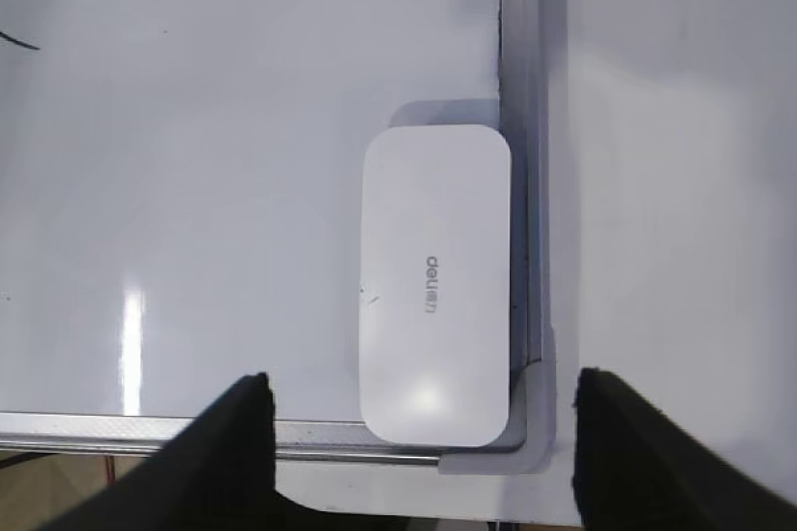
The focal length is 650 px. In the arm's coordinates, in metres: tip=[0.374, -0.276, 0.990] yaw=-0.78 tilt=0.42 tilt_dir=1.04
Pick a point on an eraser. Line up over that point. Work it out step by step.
Eraser: pixel (436, 282)
Spot straight below the gripper: (452, 335)
Gap right in the image: about -0.006 m
Gap up in the image: about 0.022 m
Image right, in the arm's axes = (cos(yaw), sin(yaw)) = (cos(-0.78), sin(-0.78)) = (0.711, -0.703)
Image up, in the arm's axes = (-sin(yaw), cos(yaw)) = (0.703, 0.711)
Move = gap right * image right + gap up * image up = -0.006 * (0.711, -0.703) + 0.022 * (0.703, 0.711) = (0.011, 0.020) m
Target = tip + move = (0.374, -0.276) + (0.011, 0.020) = (0.385, -0.256) m
Distance to move = sqrt(0.011^2 + 0.020^2) = 0.023 m
Lined up to begin with (within 0.02 m)? 0.023 >= 0.02, so no
